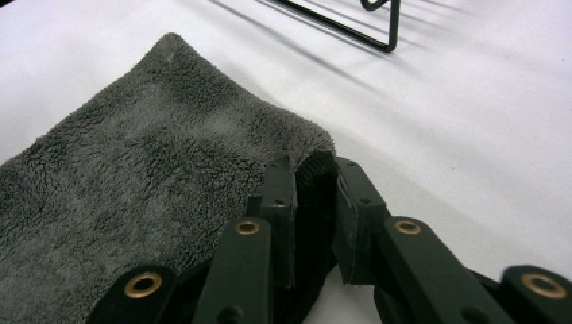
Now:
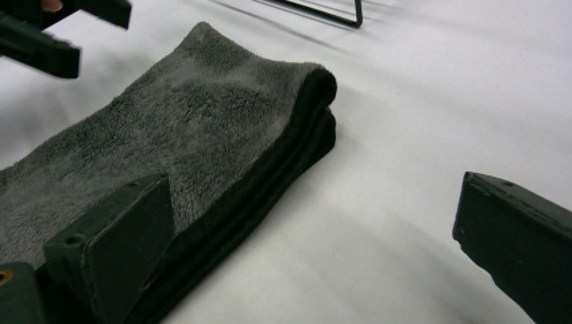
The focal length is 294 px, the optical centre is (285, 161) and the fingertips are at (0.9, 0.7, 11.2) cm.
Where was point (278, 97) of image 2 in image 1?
[279, 175]
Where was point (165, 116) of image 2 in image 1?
[114, 186]
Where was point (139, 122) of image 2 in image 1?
[78, 187]
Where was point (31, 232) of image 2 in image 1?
out of view
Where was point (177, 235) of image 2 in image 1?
out of view
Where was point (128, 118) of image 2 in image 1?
[62, 177]
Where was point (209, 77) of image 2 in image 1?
[181, 122]
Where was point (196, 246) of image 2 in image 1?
out of view
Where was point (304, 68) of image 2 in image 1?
[309, 135]
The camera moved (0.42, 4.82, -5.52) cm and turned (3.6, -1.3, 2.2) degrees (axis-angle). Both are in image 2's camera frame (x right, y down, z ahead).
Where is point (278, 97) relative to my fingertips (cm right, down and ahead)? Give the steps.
In image 1: (279, 175)
Lens distortion: small
Corrected for the turn = (279, 175) rotated by (-3.6, 1.3, -2.2) degrees = (287, 194)
Parallax in y = 194 - 97 = 97 px
Pixels from centre = 194 - 161 = 33 px
Depth = (focal length × move down - pixels from centre × move ahead) / parallax = (294 × 4.82 - 33 × (-5.52)) / 97 = (1417.08 - (-182.16)) / 97 = 1599.24 / 97 = 16.5 cm
Right of the camera = (x - centre x) × depth / focal length = (278 - 285) × 16.5 / 294 = -0.4 cm
Down from the camera = (y - centre y) × depth / focal length = (97 - 161) × 16.5 / 294 = -3.6 cm
Offset = (right, down, depth) - fingertips = (-0.4, -3.6, 16.5) - (0.9, 0.7, 11.2) = (-1.3, -4.3, 5.3) cm
If I closed now, would that point be between the fingertips? no
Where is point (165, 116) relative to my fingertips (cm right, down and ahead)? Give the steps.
In image 1: (114, 186)
Lens distortion: small
Corrected for the turn = (114, 186) rotated by (-3.6, 1.3, -2.2) degrees = (123, 211)
Parallax in y = 211 - 116 = 95 px
Pixels from centre = 211 - 161 = 50 px
Depth = (focal length × move down - pixels from centre × move ahead) / parallax = (294 × 4.82 - 50 × (-5.52)) / 95 = (1417.08 - (-276)) / 95 = 1693.08 / 95 = 17.8 cm
Right of the camera = (x - centre x) × depth / focal length = (165 - 285) × 17.8 / 294 = -7.3 cm
Down from the camera = (y - centre y) × depth / focal length = (116 - 161) × 17.8 / 294 = -2.7 cm
Offset = (right, down, depth) - fingertips = (-7.3, -2.7, 17.8) - (0.9, 0.7, 11.2) = (-8.2, -3.4, 6.6) cm
If I closed now, would that point be between the fingertips? no
